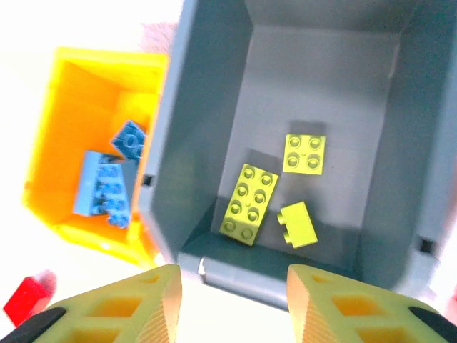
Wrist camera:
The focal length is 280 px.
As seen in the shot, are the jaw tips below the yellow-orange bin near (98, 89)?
Yes.
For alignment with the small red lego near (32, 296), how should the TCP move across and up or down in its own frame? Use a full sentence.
In the gripper's own frame, pointing the fingers straight at the small red lego near (32, 296) calls for a shift of 0.212 m left and 0.175 m down.
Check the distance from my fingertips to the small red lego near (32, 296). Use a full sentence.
The straight-line distance between the gripper tips and the small red lego near (32, 296) is 0.308 m.
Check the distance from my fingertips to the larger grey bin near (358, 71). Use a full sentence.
The straight-line distance between the gripper tips and the larger grey bin near (358, 71) is 0.222 m.
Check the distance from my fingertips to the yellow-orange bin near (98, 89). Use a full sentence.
The straight-line distance between the gripper tips and the yellow-orange bin near (98, 89) is 0.255 m.
